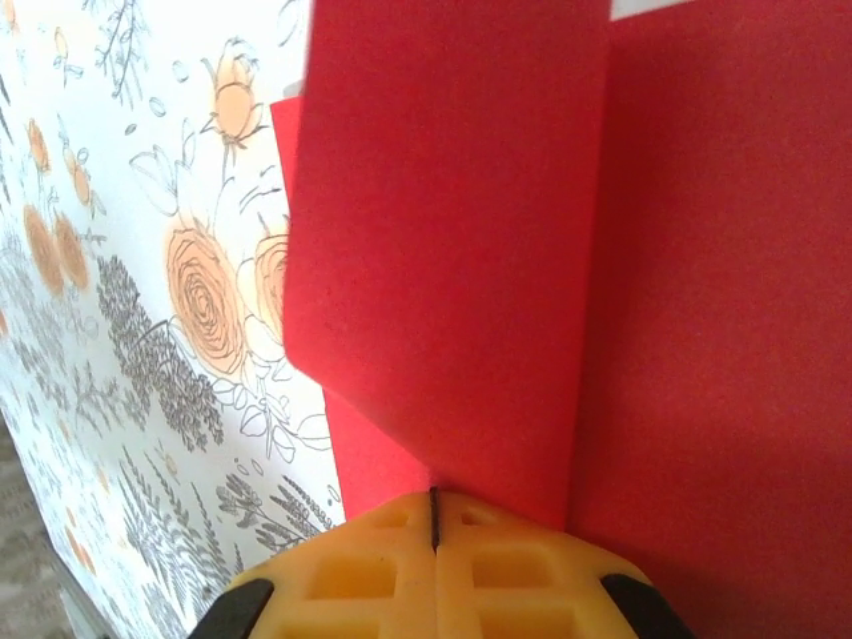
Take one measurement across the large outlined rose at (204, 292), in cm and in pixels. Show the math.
Actual size ≈ 4.0 cm
Edge pixels: (189, 227), (224, 377)
Apparent size = √((224 - 189)² + (377 - 227)²) = 154 px
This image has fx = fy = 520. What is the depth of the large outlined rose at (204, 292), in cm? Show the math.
Distance = focal length × actual size / apparent size = 520 × 4.0 / 154 = 13.5 cm
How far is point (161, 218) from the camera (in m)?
0.14
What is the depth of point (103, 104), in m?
0.14
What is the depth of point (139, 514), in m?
0.25
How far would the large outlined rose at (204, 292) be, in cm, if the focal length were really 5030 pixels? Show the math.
Distance = focal length × actual size / apparent size = 5030 × 4.0 / 154 = 130.6 cm
